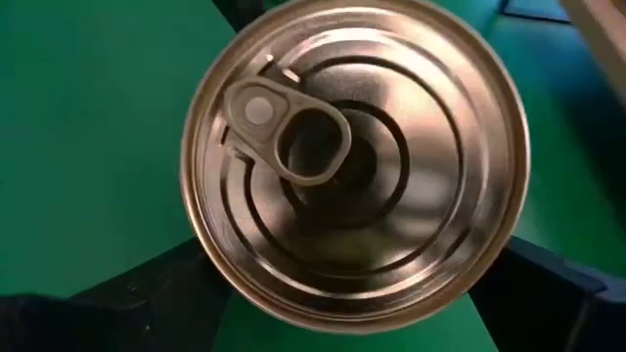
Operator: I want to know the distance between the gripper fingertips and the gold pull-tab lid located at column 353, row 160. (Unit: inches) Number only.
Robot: 1.3
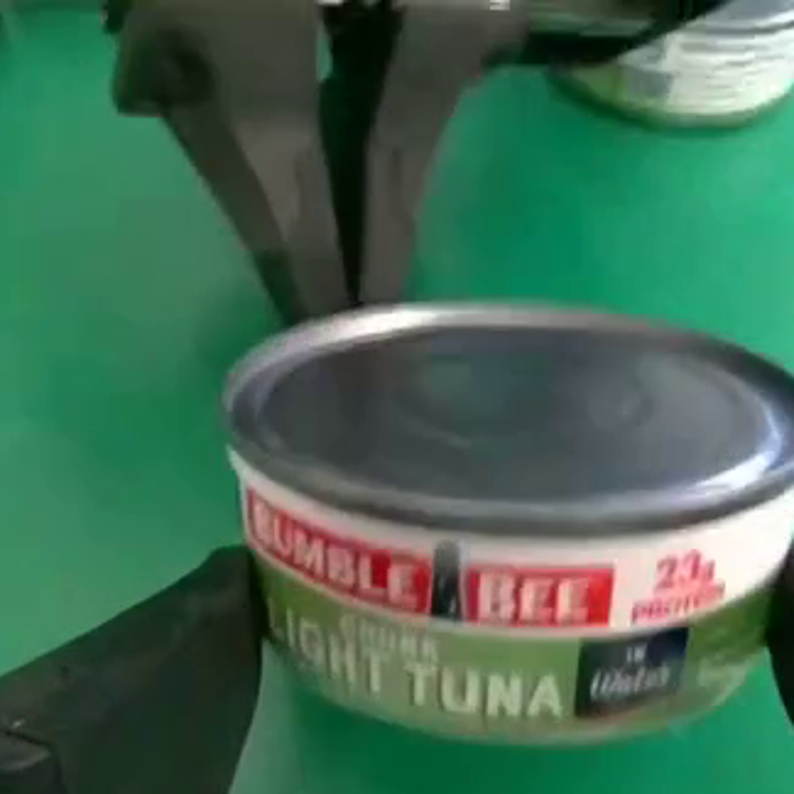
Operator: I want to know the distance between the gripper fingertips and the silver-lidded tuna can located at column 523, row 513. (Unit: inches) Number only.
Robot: 1.1
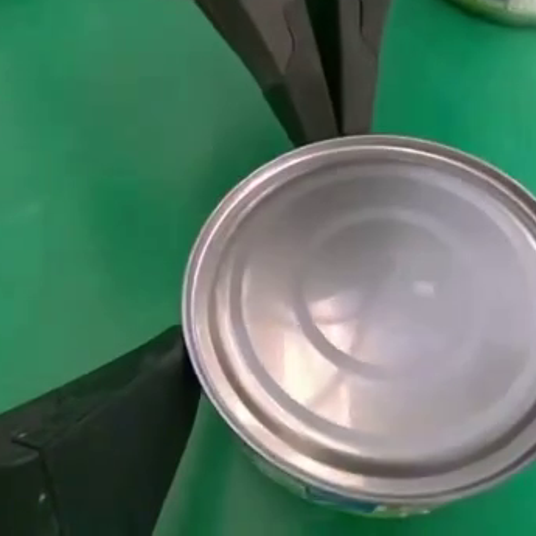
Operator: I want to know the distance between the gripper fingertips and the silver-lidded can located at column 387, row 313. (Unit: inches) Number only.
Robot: 0.4
